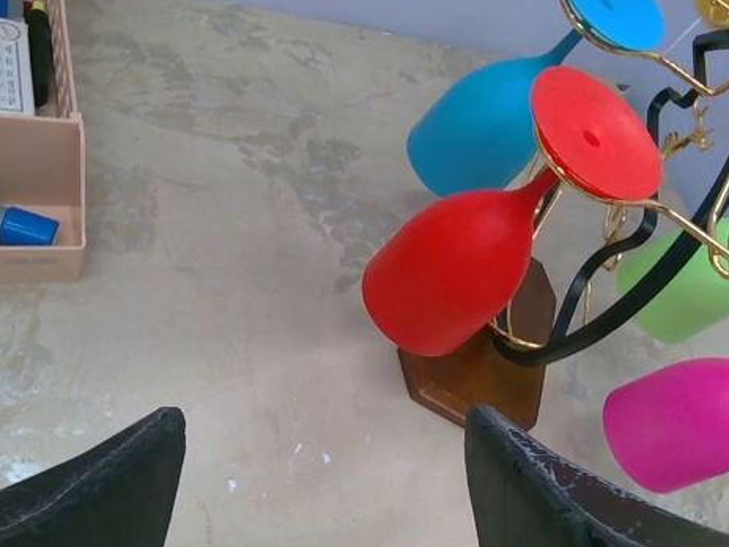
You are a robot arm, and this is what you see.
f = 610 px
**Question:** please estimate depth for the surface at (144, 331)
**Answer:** 16.5 in

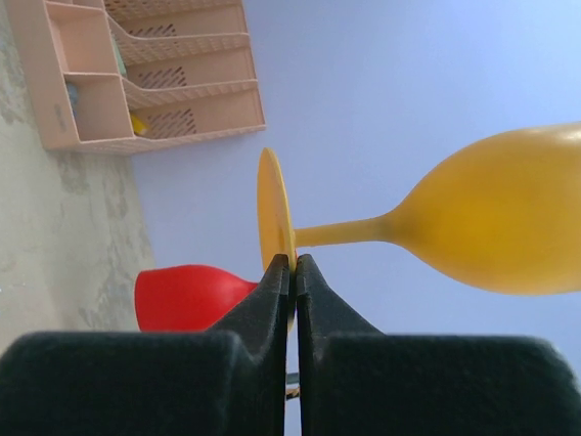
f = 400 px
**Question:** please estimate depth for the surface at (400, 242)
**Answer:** 6.9 in

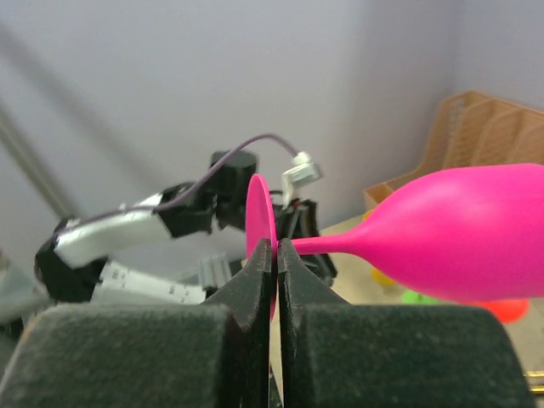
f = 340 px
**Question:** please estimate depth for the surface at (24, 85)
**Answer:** 24.7 in

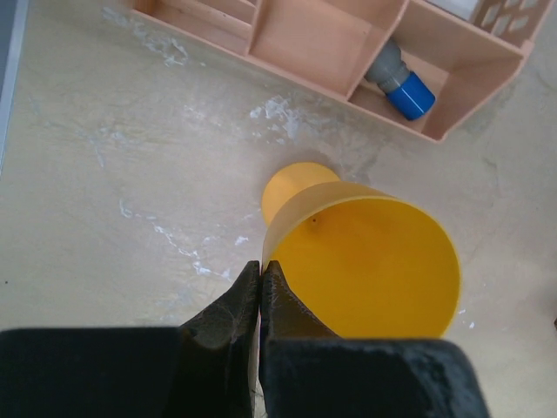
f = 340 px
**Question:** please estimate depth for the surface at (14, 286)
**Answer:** 12.7 in

